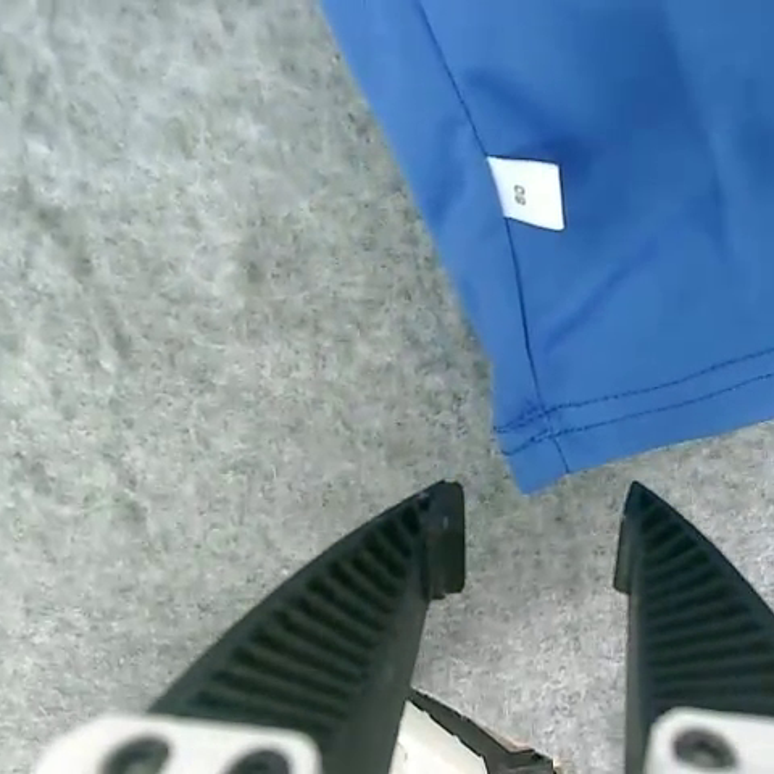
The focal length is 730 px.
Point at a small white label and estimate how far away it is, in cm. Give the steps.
Location: (526, 184)
Endpoints: (525, 160), (525, 223)
Size in the image = 223 - 160 = 63 px
Physical size: about 1.3 cm
Distance from the camera = focal length * physical size / size in the image = 730 * 1.3 / 63 = 15.1 cm
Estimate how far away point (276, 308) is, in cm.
20.0
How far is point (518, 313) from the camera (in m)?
0.168
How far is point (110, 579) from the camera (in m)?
0.239
